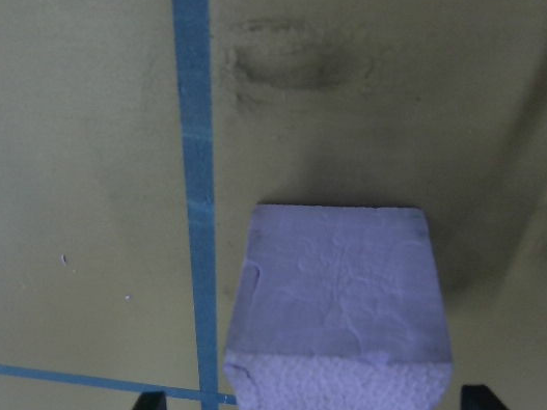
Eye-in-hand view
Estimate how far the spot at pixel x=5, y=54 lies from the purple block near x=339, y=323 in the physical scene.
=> approximately 12.8 centimeters
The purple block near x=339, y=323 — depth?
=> approximately 12.8 centimeters
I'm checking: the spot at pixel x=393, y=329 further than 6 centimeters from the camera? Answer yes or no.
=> yes
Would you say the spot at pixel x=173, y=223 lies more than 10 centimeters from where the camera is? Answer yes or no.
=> yes
